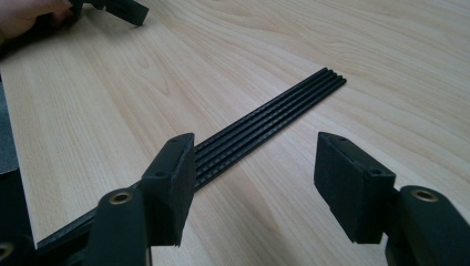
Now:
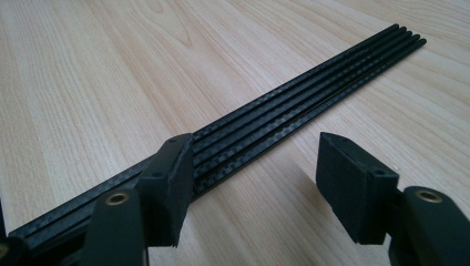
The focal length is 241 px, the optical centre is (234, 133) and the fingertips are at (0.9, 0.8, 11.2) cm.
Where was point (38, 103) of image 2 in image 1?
[54, 147]
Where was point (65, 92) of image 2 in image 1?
[75, 137]
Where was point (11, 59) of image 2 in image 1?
[34, 113]
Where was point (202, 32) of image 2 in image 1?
[177, 82]
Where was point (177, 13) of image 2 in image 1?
[160, 67]
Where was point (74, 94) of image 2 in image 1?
[81, 138]
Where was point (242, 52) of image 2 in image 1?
[207, 97]
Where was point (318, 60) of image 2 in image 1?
[264, 100]
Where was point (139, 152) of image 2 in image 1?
[128, 180]
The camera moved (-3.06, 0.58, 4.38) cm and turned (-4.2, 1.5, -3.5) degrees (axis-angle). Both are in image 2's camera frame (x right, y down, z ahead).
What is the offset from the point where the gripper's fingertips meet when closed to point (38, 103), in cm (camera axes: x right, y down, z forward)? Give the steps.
Same point in image 1: (54, 147)
Lens distortion: small
With the camera's turn undone = (54, 147) rotated by (4.2, -1.5, 3.5) degrees = (44, 118)
Shift in y = 118 − 103 = 15 px
Pixels from centre = 118 − 133 = -15 px
Depth = (focal length × move down − pixels from centre × move ahead) ÷ shift = (241 × 0.58 − (-15) × 4.38) ÷ 15 = (139.78 − (-65.7)) ÷ 15 = 205.48 ÷ 15 = 13.7 cm
Right of the camera = (x − centre x) × depth ÷ focal length = (38 − 234) × 13.7 ÷ 241 = -11.1 cm
Down from the camera = (y − centre y) × depth ÷ focal length = (103 − 133) × 13.7 ÷ 241 = -1.7 cm
Offset = (right, down, depth) − fingertips = (-11.1, -1.7, 13.7) − (0.9, 0.8, 11.2) = (-12.0, -2.5, 2.5) cm
Is that point where the fingertips would close? no
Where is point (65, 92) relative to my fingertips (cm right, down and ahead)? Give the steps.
Same point in image 1: (75, 137)
Lens distortion: small
With the camera's turn undone = (75, 137) rotated by (4.2, -1.5, 3.5) degrees = (66, 109)
Shift in y = 109 − 92 = 17 px
Pixels from centre = 109 − 133 = -24 px
Depth = (focal length × move down − pixels from centre × move ahead) ÷ shift = (241 × 0.58 − (-24) × 4.38) ÷ 17 = (139.78 − (-105.12)) ÷ 17 = 244.9 ÷ 17 = 14.4 cm
Right of the camera = (x − centre x) × depth ÷ focal length = (65 − 234) × 14.4 ÷ 241 = -10.1 cm
Down from the camera = (y − centre y) × depth ÷ focal length = (92 − 133) × 14.4 ÷ 241 = -2.4 cm
Offset = (right, down, depth) − fingertips = (-10.1, -2.4, 14.4) − (0.9, 0.8, 11.2) = (-11.0, -3.2, 3.2) cm
Is that point where the fingertips would close? no
